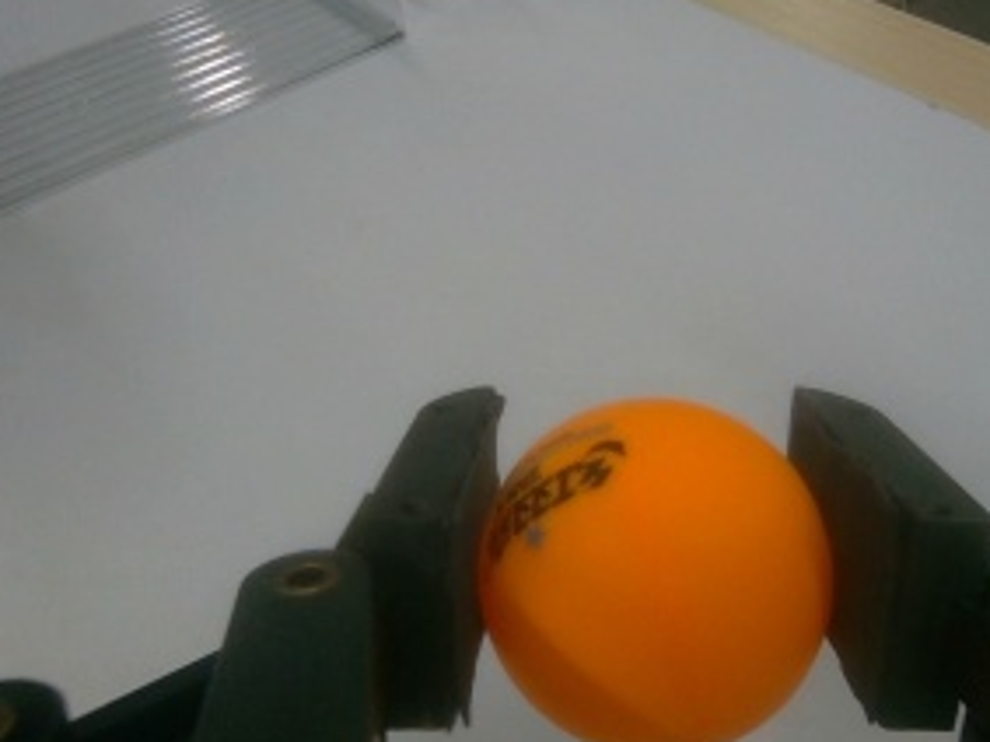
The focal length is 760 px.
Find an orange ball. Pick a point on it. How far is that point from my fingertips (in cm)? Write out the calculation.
Where the fingertips would meet: pixel (636, 439), depth ≈ 11.2 cm
Orange ball: pixel (655, 579), depth ≈ 6.8 cm
Ahead = object depth - fingertip depth = 6.8 - 11.2 = -4.4 cm
Right of the fingertips ≈ -0.2 cm
Down from the fingertips ≈ 1.0 cm
Total distance = √(ahead² + right² + down²) = √((-4.4)² + (-0.2)² + 1.0²) = 4.5 cm
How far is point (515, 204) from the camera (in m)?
0.258
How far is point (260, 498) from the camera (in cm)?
19.1
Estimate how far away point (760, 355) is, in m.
0.215
